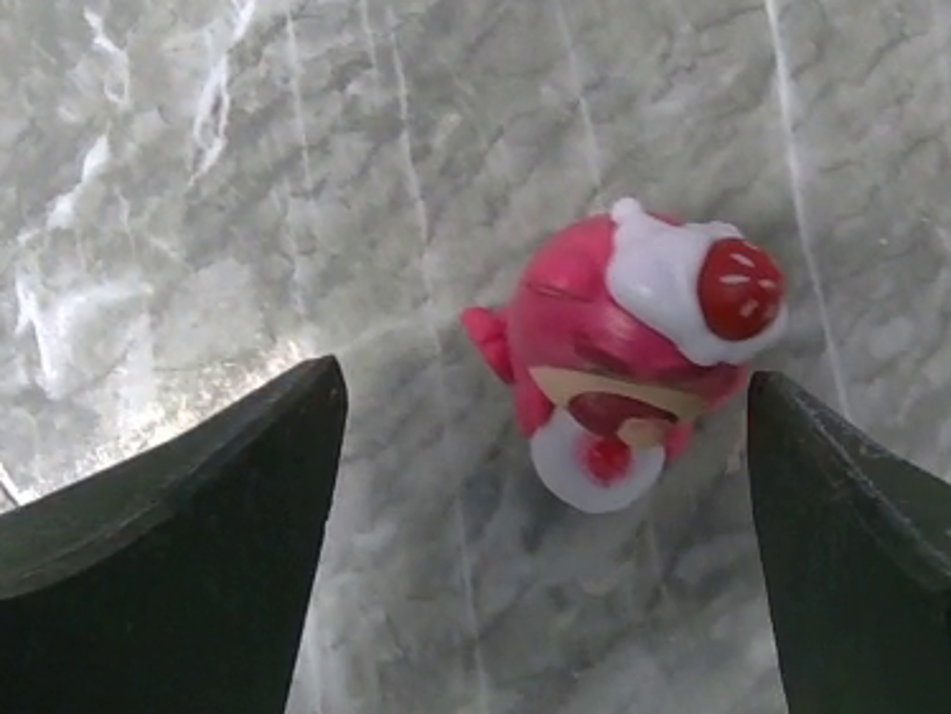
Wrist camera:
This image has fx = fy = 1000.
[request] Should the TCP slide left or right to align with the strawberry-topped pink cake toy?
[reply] Right.
